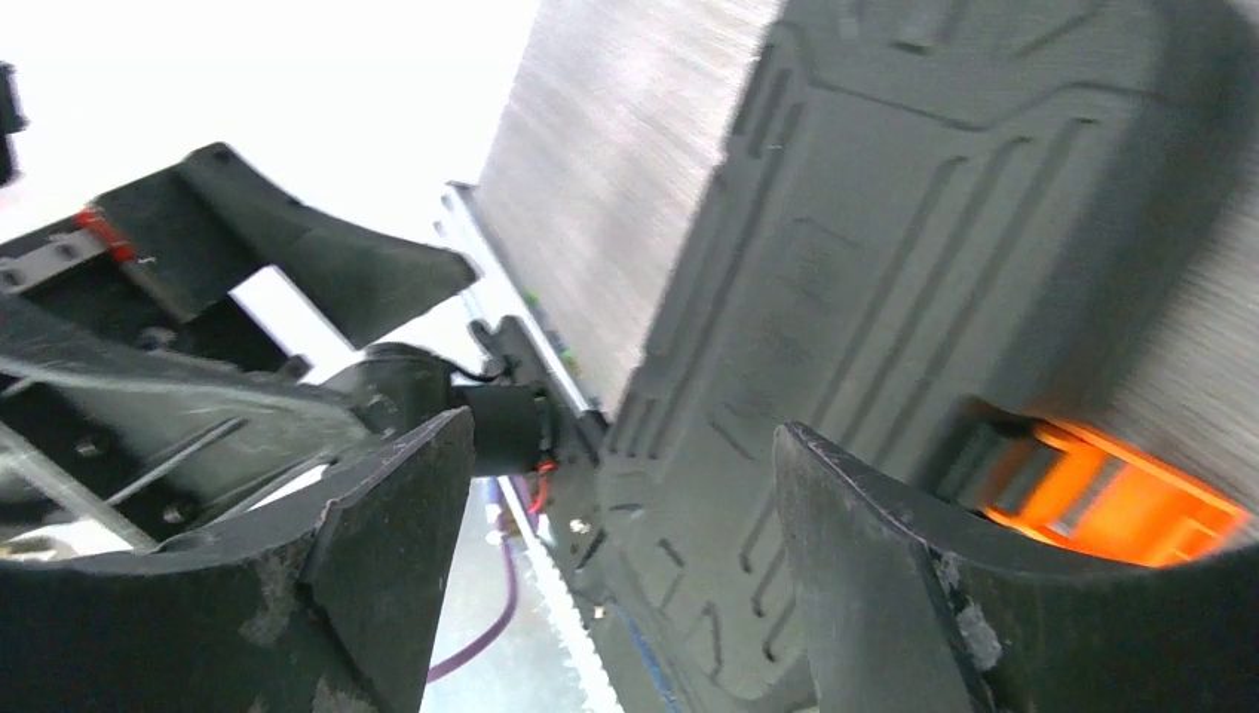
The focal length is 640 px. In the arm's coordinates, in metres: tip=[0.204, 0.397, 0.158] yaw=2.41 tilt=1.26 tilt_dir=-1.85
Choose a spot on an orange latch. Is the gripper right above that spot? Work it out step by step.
Orange latch: pixel (1155, 520)
Spot straight below the gripper: (825, 436)
Offset right in the image ≈ 0.065 m
Offset up in the image ≈ -0.023 m
Image right, in the arm's axes = (cos(yaw), sin(yaw)) = (cos(2.41), sin(2.41)) = (-0.744, 0.668)
Image up, in the arm's axes = (-sin(yaw), cos(yaw)) = (-0.668, -0.744)
Move = offset right × image right + offset up × image up = 0.065 × (-0.744, 0.668) + (-0.023) × (-0.668, -0.744) = (-0.033, 0.061) m
Target = tip + move = (0.204, 0.397) + (-0.033, 0.061) = (0.171, 0.458) m
Length of the move = √((-0.033)² + 0.061²) = 0.069 m
Lined up (within 0.02 m)? 0.069 ≥ 0.02, so no
